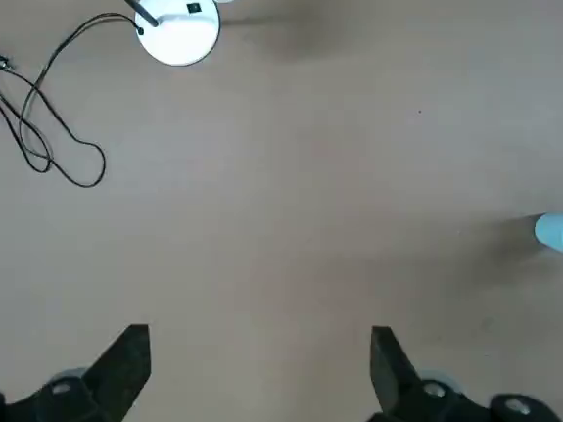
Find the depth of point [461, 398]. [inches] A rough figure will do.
4 in
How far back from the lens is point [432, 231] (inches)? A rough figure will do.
26 in
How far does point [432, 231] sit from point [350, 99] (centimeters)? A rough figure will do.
27 cm
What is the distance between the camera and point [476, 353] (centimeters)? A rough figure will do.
69 cm
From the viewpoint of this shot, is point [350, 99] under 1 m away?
Yes
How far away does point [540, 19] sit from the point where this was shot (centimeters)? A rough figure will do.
64 cm
